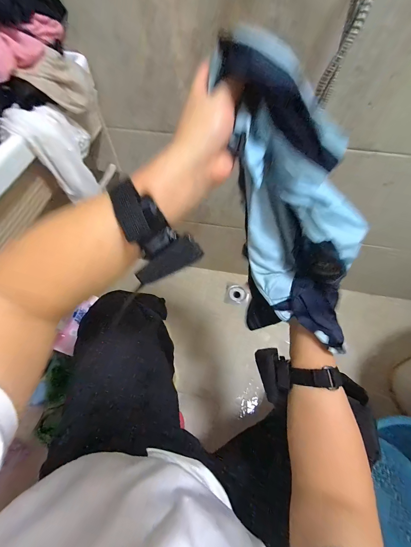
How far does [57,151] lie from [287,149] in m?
0.35

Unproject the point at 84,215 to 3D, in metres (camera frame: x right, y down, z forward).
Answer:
(-0.104, -0.050, 0.206)

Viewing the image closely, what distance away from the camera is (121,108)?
0.54 metres

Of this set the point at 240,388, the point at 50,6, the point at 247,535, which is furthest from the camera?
the point at 240,388

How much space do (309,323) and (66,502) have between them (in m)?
0.30

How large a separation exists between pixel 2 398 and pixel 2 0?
502 mm

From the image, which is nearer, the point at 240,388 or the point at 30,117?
the point at 30,117

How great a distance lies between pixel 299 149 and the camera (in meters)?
0.23

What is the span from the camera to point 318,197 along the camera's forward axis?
25.5cm

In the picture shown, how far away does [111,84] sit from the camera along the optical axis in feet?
1.67

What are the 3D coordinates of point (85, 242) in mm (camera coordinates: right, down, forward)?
(-103, -27, 207)

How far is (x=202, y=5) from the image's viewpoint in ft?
1.27

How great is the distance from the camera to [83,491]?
0.665 feet

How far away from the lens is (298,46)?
41.0cm

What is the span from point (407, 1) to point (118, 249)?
1.802ft

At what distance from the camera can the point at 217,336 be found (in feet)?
3.20

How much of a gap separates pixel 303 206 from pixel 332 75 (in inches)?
11.77

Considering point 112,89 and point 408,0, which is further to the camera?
point 112,89

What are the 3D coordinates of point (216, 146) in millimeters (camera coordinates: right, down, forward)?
(11, -120, 226)

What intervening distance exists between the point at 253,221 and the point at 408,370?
80.3 cm

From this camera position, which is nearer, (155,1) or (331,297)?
(331,297)

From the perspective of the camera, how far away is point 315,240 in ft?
0.88

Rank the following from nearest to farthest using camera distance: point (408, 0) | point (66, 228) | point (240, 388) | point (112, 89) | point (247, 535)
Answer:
1. point (66, 228)
2. point (247, 535)
3. point (408, 0)
4. point (112, 89)
5. point (240, 388)
